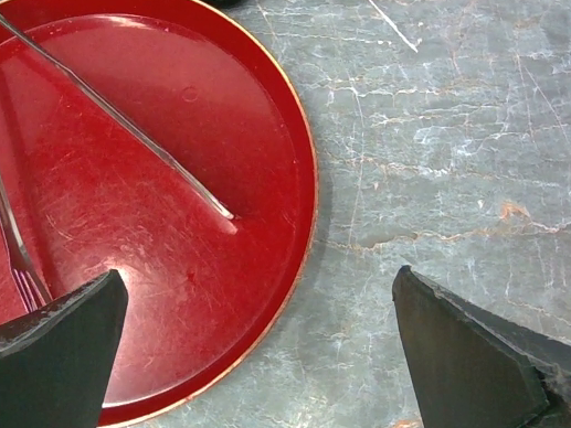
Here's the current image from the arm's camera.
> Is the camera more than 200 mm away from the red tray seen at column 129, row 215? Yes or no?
Yes
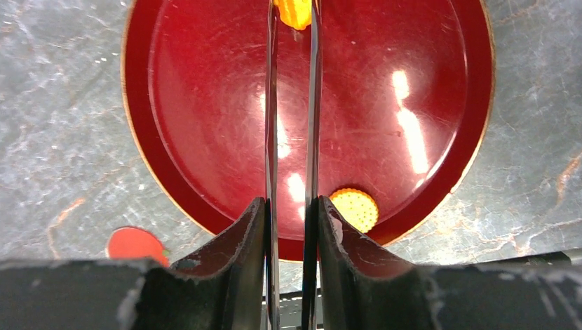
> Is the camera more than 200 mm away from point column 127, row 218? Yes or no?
Yes
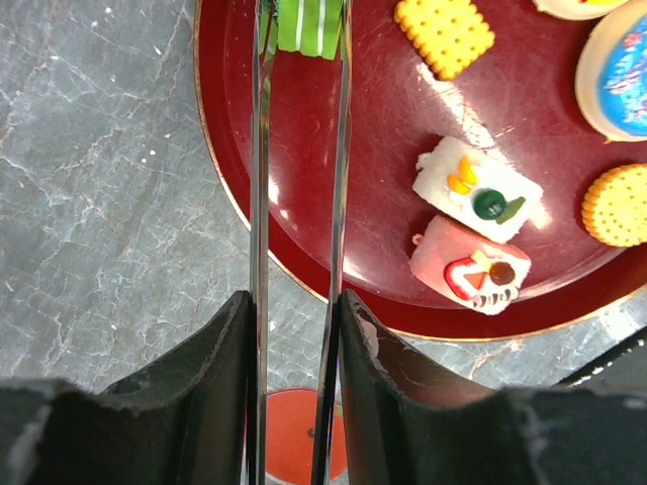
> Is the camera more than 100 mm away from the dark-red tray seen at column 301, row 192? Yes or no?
Yes
